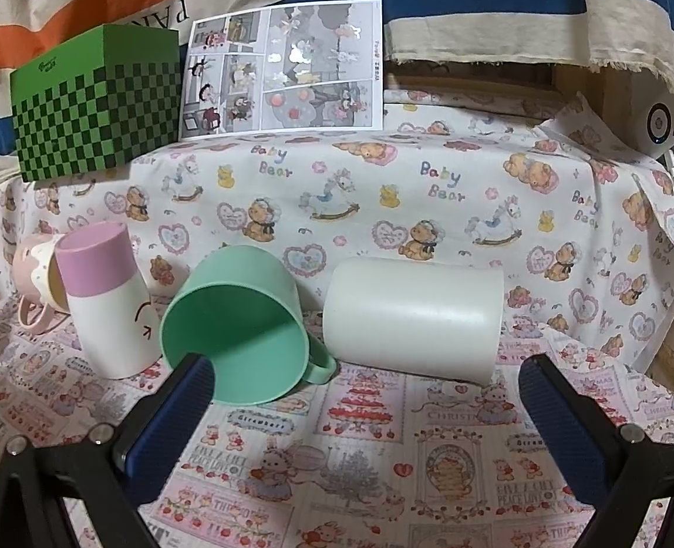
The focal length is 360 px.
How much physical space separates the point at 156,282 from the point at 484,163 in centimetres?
32.6

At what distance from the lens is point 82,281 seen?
0.20 meters

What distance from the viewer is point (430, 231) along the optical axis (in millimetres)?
272

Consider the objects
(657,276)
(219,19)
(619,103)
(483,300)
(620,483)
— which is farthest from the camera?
(219,19)

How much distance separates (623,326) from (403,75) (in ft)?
1.16

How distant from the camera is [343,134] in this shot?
0.31m

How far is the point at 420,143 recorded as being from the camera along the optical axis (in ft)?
0.87

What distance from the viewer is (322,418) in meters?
0.21

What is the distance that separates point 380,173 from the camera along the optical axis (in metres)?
0.25

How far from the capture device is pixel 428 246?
11.07 inches

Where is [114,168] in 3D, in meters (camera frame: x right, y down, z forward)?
(-0.212, -0.094, 0.281)

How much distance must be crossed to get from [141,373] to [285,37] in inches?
13.80

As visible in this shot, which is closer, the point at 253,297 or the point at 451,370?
the point at 451,370

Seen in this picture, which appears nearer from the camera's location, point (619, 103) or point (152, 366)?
point (152, 366)

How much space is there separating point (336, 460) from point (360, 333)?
0.08m

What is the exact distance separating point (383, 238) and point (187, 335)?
0.544 ft

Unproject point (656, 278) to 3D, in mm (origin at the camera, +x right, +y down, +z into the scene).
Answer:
(315, 11, 253)

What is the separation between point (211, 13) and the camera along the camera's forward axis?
1.071ft

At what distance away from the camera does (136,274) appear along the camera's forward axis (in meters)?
0.24

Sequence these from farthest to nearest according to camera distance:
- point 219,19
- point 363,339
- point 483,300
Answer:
point 219,19
point 363,339
point 483,300

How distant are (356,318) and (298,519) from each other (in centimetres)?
12.4

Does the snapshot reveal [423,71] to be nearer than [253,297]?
No

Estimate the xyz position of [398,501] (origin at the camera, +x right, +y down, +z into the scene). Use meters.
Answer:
(0.029, 0.118, 0.157)
